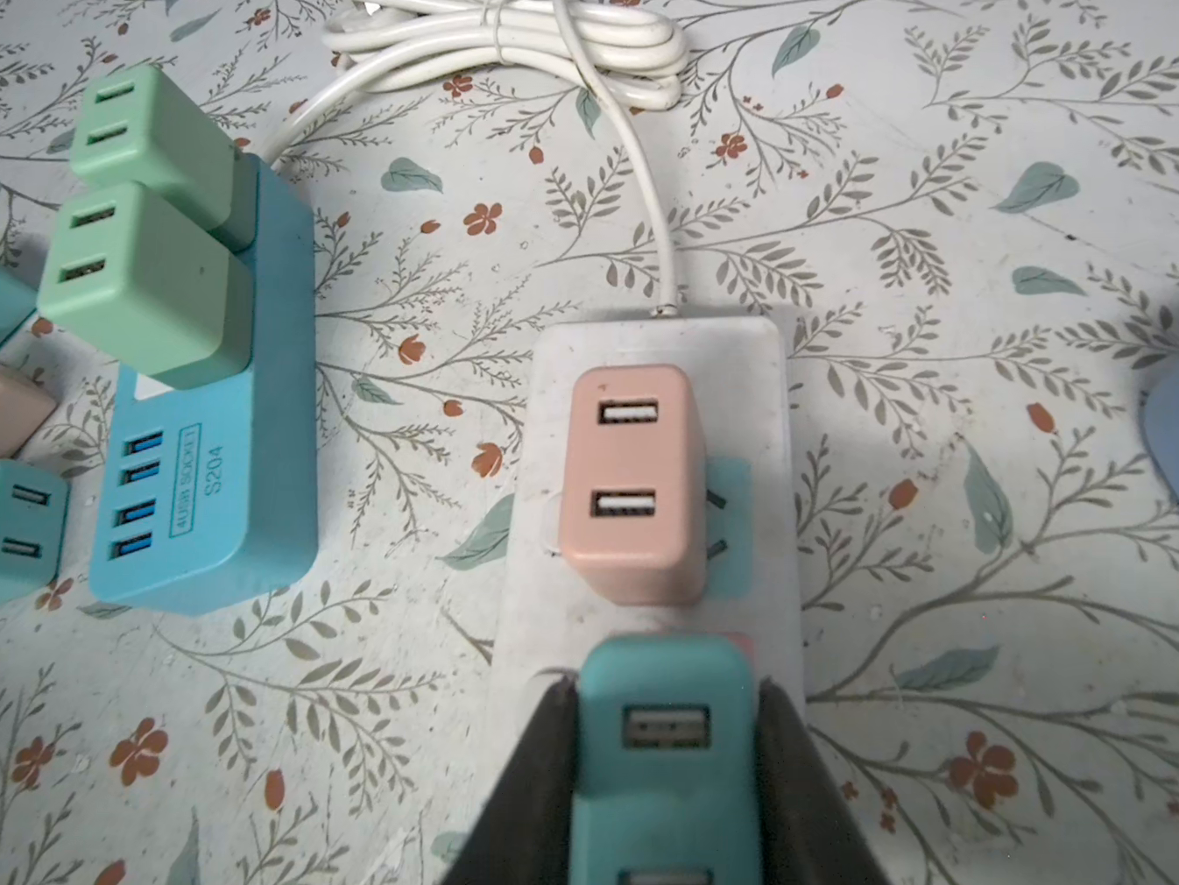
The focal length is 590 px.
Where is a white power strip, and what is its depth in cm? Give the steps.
Pixel: (556, 619)
Endpoints: (508, 556), (794, 542)
Size in pixels = √((794 − 508)² + (556 − 542)²) = 286 px
Physical size ≈ 7.6 cm
Distance = focal length × physical size ÷ size in pixels = 590 × 7.6 ÷ 286 = 15.7 cm
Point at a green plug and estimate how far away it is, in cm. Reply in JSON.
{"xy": [148, 137], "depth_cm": 17.8}
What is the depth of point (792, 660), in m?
0.141
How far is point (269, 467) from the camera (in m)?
0.188
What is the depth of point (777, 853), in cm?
7.5
